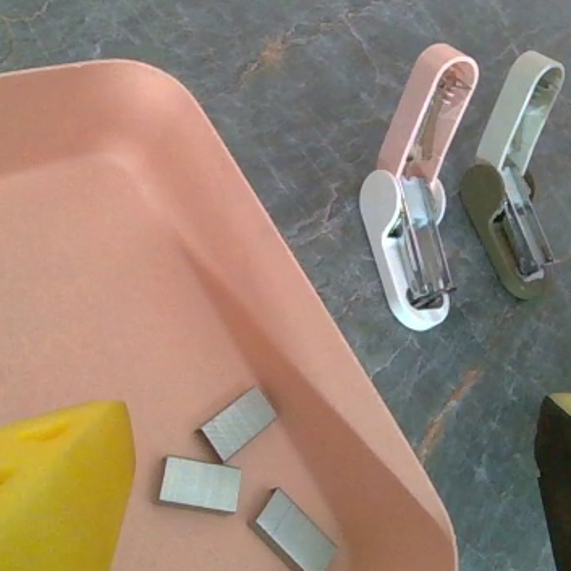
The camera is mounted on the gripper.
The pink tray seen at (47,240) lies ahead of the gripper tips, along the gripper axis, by 10.3 cm.
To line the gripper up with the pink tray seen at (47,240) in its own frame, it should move 9.0 cm to the left and 2.8 cm down.
